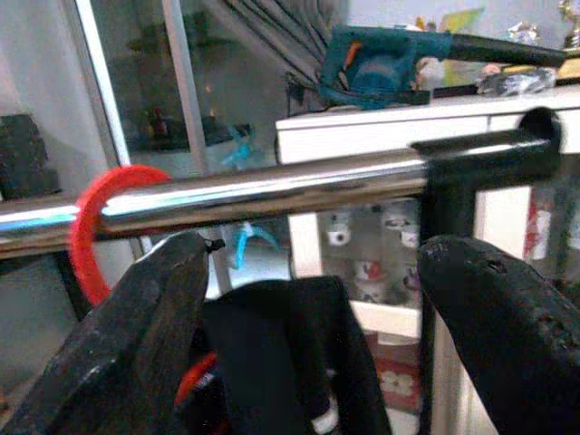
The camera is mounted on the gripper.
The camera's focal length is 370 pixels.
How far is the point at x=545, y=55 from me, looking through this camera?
700 mm

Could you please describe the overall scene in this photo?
A shiny metal rail with a red ring around it runs across an indoor room, ending in a black fitting, with dark gripper fingers in the foreground. Behind it is a white cabinet with glass panels holding mugs and other items, and a teal blower tool rests on top. A grey curtain and a glass panel in a metal frame can be seen to the left of the cabinet.

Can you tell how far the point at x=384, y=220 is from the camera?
821 mm

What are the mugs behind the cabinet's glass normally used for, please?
Holding drinks

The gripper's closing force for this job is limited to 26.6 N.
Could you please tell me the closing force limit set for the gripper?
26.6 N

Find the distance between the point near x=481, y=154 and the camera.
142 mm

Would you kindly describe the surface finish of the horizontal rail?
It has a shiny, reflective metallic finish with bright streaks along it.

